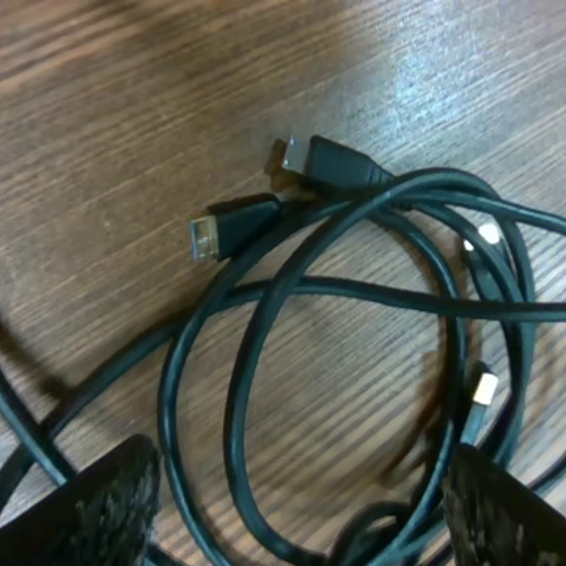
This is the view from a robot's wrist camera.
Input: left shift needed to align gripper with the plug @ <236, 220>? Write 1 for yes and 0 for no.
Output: 1
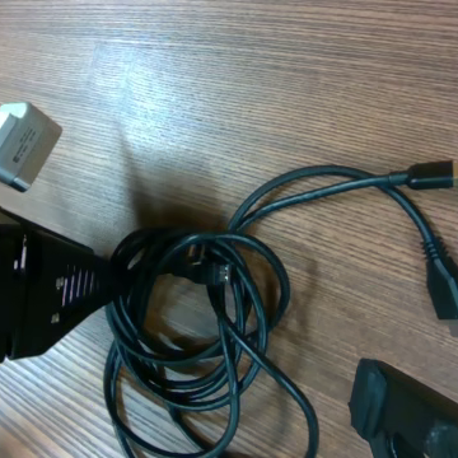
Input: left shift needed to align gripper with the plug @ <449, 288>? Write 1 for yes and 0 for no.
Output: 0
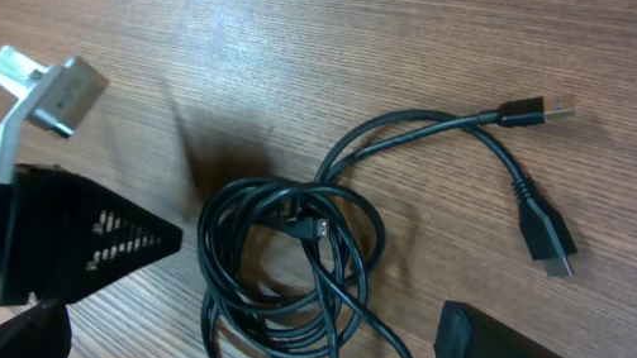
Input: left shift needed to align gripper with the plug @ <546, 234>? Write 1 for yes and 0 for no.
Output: 0
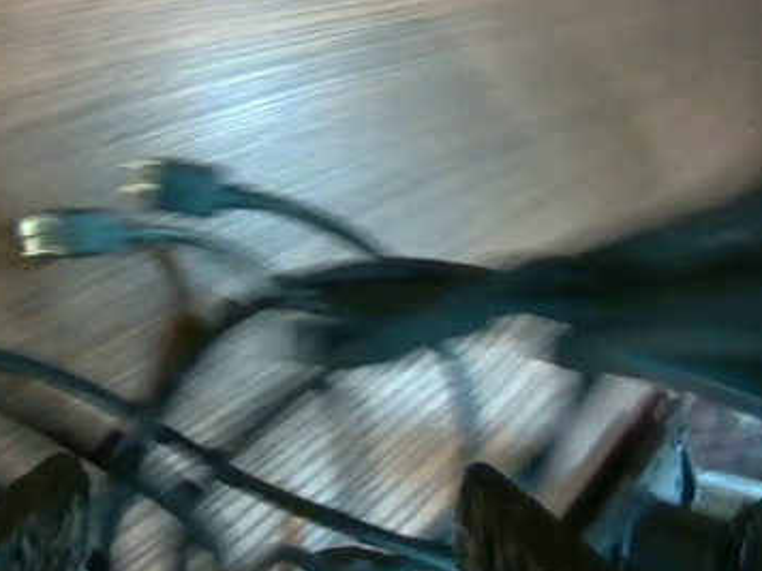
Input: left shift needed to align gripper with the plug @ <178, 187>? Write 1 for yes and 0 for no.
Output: 1
